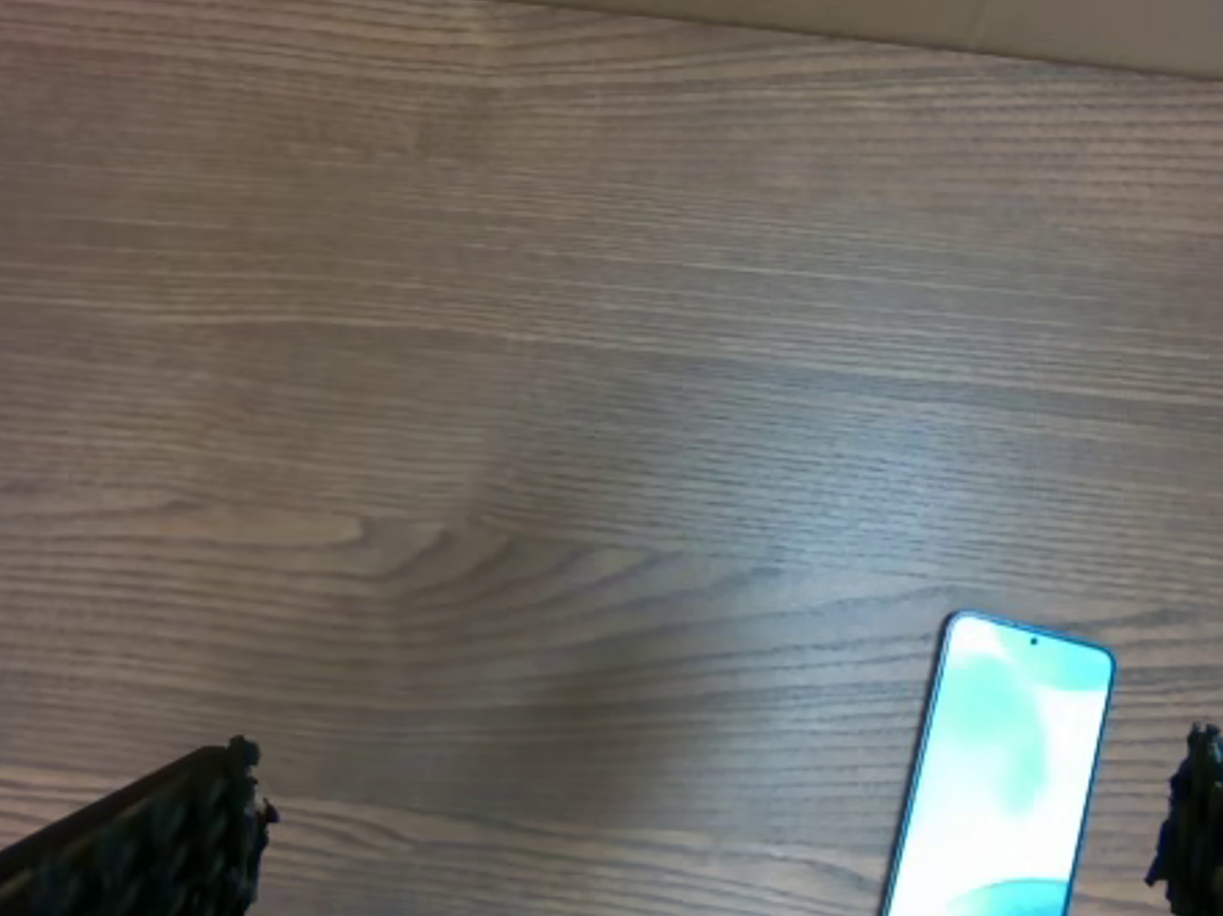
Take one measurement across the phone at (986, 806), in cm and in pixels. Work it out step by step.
Physical size ~ 7.5 cm
Opposite edges: (911, 790), (1082, 828)
Apparent size = sqrt((1082 - 911)**2 + (828 - 790)**2) = 175 px
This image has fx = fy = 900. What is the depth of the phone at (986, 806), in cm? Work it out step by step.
Depth = focal length * physical size / apparent size = 900 * 7.5 / 175 = 38.6 cm
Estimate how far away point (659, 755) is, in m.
0.388
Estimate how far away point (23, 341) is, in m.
0.405
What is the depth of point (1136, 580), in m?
0.399
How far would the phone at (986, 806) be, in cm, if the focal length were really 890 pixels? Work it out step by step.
Depth = focal length * physical size / apparent size = 890 * 7.5 / 175 = 38.1 cm
